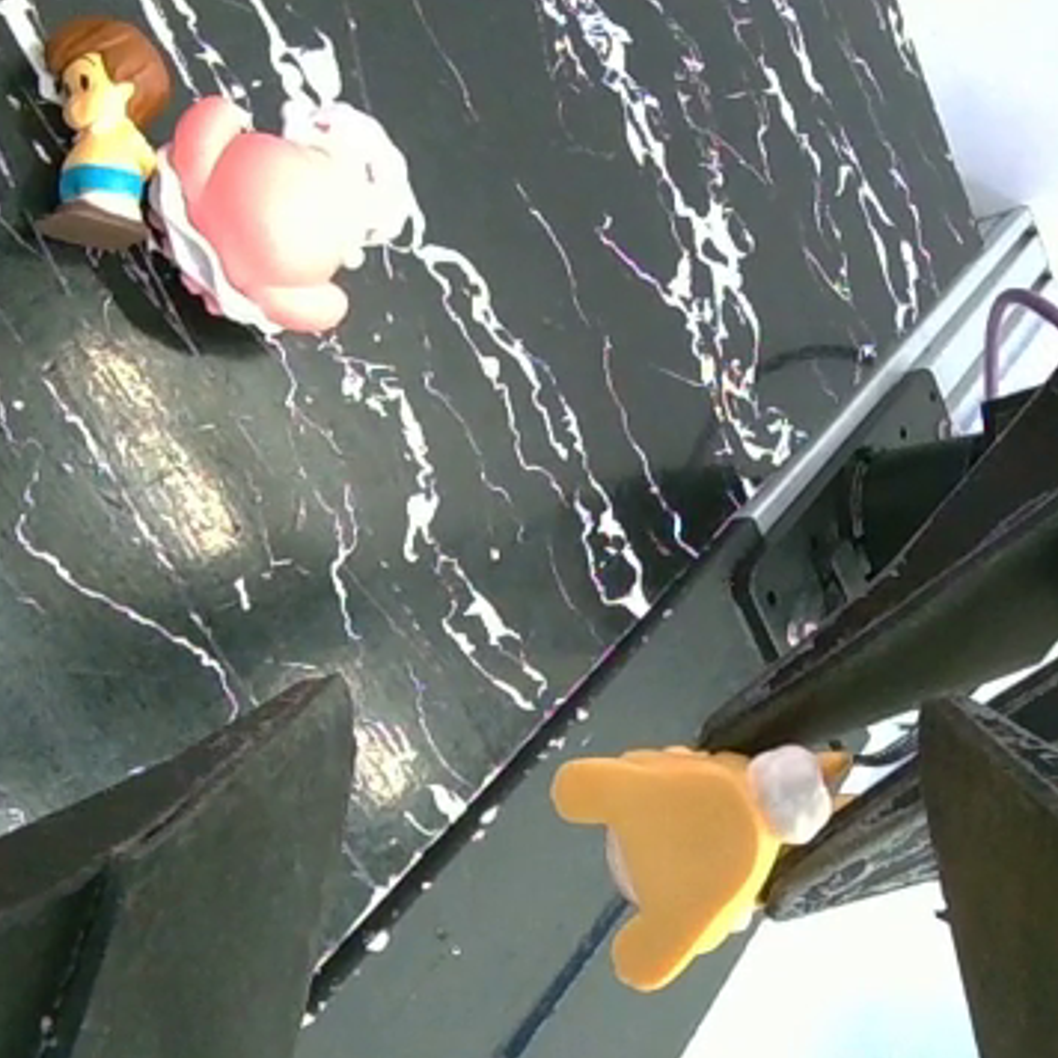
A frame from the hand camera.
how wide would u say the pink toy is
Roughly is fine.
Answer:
65 mm
